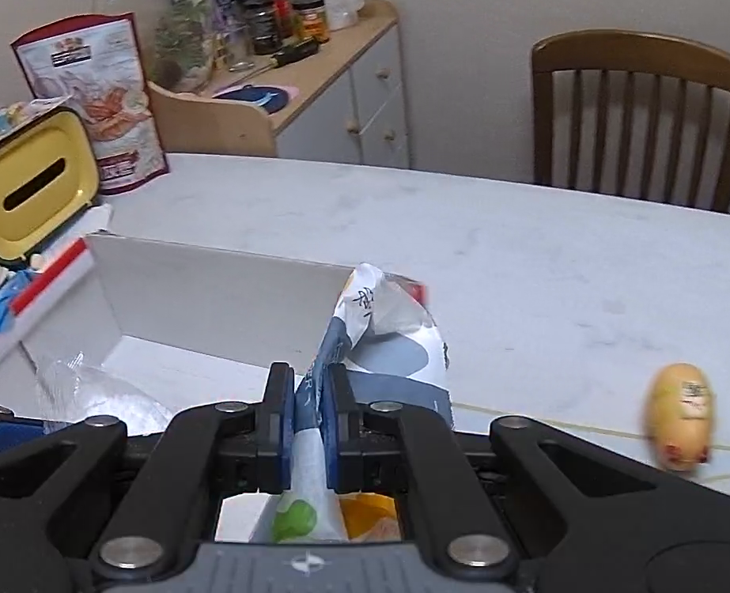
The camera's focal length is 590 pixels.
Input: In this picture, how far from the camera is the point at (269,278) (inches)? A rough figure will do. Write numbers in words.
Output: sixteen inches
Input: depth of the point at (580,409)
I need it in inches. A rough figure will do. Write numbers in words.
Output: sixteen inches
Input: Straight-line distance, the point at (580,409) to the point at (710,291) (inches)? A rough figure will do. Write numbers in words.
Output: seven inches
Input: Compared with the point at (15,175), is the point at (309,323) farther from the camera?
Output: no
